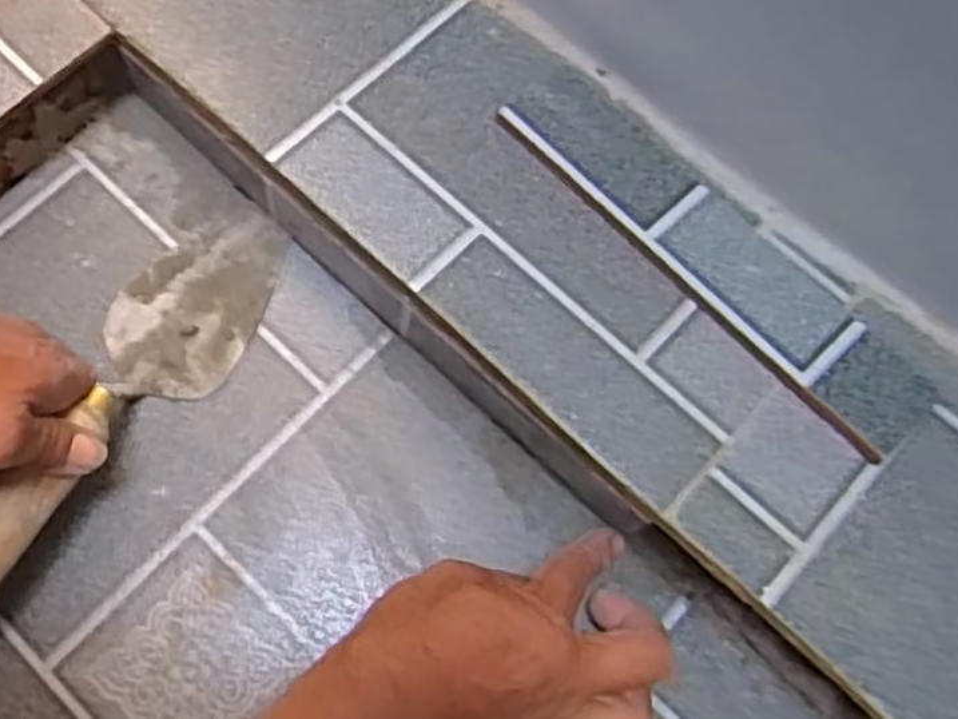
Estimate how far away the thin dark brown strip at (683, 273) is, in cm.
47.5
